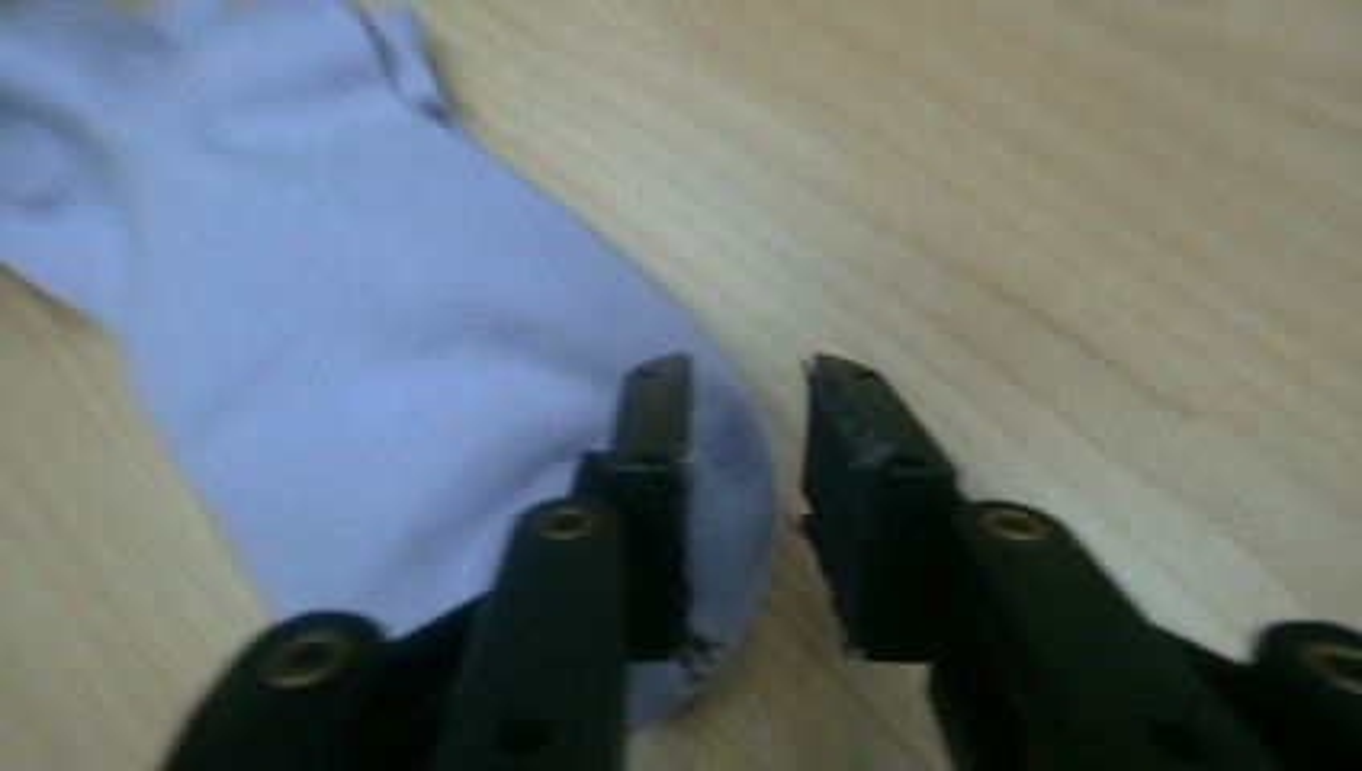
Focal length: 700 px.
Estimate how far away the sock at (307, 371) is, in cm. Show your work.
Physical size ≈ 7.5 cm
Opposite edges: (180, 468), (541, 194)
Apparent size = √((541 − 180)² + (468 − 194)²) = 453 px
Depth = focal length × physical size / apparent size = 700 × 7.5 / 453 = 11.6 cm
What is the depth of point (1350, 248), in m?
0.14
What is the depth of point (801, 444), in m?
0.13
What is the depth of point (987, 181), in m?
0.15
